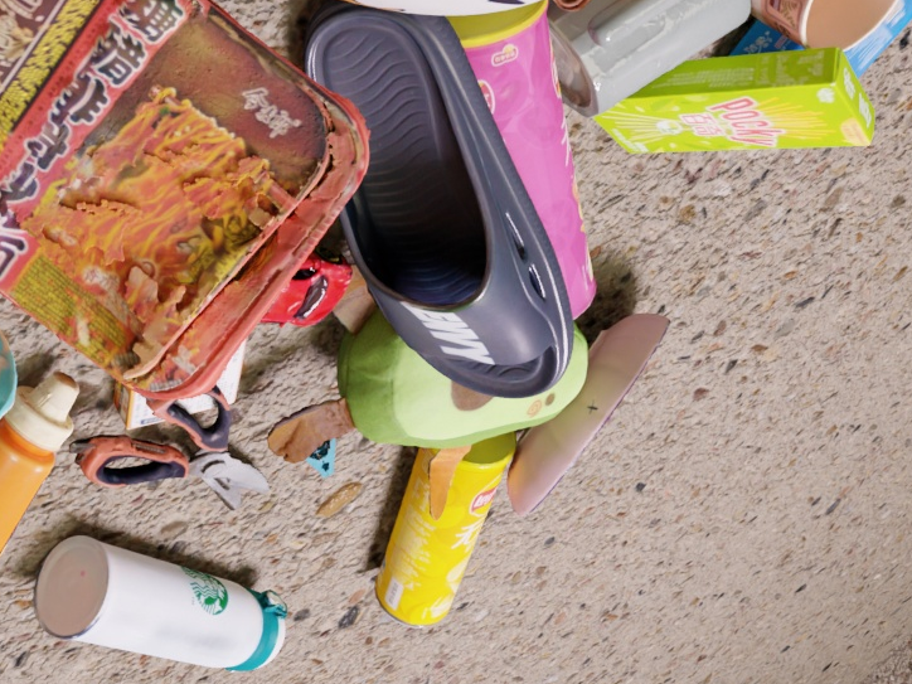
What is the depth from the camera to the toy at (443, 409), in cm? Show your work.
Edge pixels: (335, 308), (576, 397)
Physical size across the view ≈ 17.4 cm
Apparent size = sqrt((576 - 335)^2 + (397 - 308)^2) = 257 px
Focal length ≈ 1160 px
Distance from the camera = focal length * physical size / apparent size = 1160 * 17.4 / 257 = 78.5 cm
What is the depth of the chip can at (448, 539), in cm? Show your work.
Edge pixels: (484, 440), (410, 625)
Physical size across the view ≈ 16.3 cm
Apparent size = sqrt((484 - 410)^2 + (625 - 440)^2) = 199 px
Distance from the camera = focal length * physical size / apparent size = 1160 * 16.3 / 199 = 95.0 cm
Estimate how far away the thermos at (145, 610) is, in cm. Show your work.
Edge pixels: (39, 573), (282, 647)
Physical size across the view ≈ 18.5 cm
Apparent size = sqrt((282 - 39)^2 + (647 - 573)^2) = 254 px
Distance from the camera = focal length * physical size / apparent size = 1160 * 18.5 / 254 = 84.5 cm
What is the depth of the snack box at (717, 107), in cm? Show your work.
Edge pixels: (593, 118), (873, 109)
Physical size across the view ≈ 17.4 cm
Apparent size = sqrt((873 - 593)^2 + (118 - 109)^2) = 280 px
Distance from the camera = focal length * physical size / apparent size = 1160 * 17.4 / 280 = 72.1 cm
